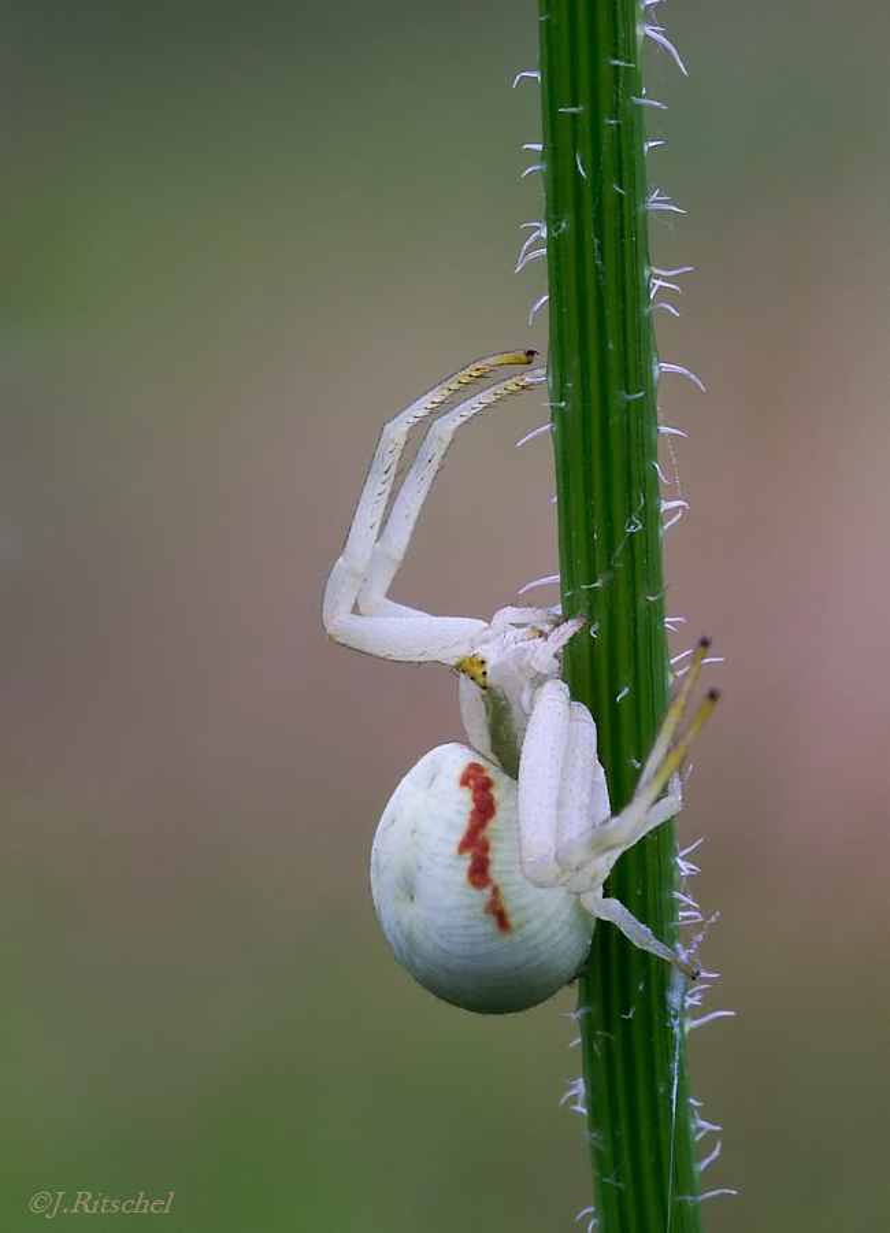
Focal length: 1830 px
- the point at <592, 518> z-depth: 4.1 cm
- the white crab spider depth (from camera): 4.8 cm
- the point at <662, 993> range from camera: 4.3 cm
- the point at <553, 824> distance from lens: 4.4 cm
